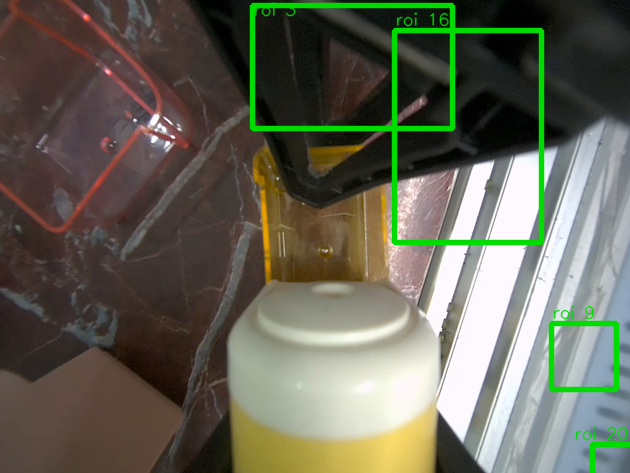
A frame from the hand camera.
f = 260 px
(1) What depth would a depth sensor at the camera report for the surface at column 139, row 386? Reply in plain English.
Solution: The range from the camera to the surface at column 139, row 386 is 12.1 cm.
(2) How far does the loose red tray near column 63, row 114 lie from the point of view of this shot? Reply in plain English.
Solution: The loose red tray near column 63, row 114 appears at a camera distance of 12.4 cm.
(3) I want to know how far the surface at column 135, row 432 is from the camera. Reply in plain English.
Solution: The surface at column 135, row 432 appears at a camera distance of 10.4 cm.
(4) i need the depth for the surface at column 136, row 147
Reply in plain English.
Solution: From the viewpoint of this photo, the surface at column 136, row 147 is 12.5 cm away.
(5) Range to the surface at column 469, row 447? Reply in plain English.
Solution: The distance between the camera and the surface at column 469, row 447 comes out to 13.3 cm.
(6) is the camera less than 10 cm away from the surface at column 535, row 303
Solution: no
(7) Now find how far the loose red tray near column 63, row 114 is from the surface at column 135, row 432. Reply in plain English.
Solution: A string stretched from the surface at column 135, row 432 to the loose red tray near column 63, row 114 would measure 12.8 cm.
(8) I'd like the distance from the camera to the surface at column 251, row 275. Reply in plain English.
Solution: The range from the camera to the surface at column 251, row 275 is 12.9 cm.
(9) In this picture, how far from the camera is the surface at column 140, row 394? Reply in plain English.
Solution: The surface at column 140, row 394 is at a depth of 11.9 cm.
